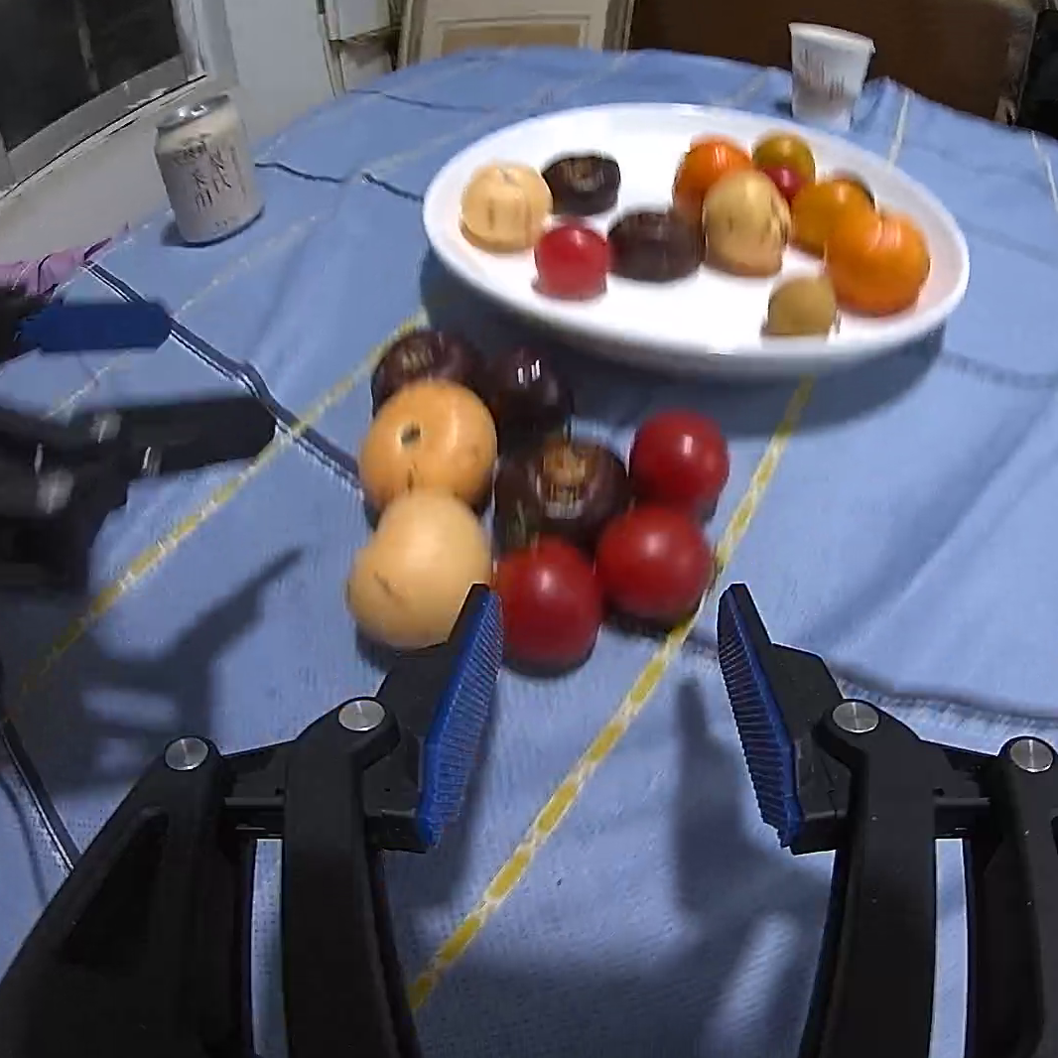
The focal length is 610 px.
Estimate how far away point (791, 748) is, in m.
0.073
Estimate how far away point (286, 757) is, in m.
0.070
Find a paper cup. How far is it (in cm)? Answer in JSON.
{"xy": [832, 59], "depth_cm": 40.0}
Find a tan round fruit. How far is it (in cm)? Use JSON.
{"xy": [412, 578], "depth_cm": 13.3}
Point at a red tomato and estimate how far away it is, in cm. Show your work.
Position in the image: (655, 556)
Edge pixels: (598, 549), (711, 577)
Span in the image = √((711 - 598)² + (577 - 549)²) = 116 px
Physical span ≈ 2.9 cm
Depth = focal length × physical span / span in the image = 610 × 2.9 / 116 = 15.2 cm
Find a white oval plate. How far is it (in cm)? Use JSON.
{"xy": [633, 331], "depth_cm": 18.4}
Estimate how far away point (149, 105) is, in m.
0.885
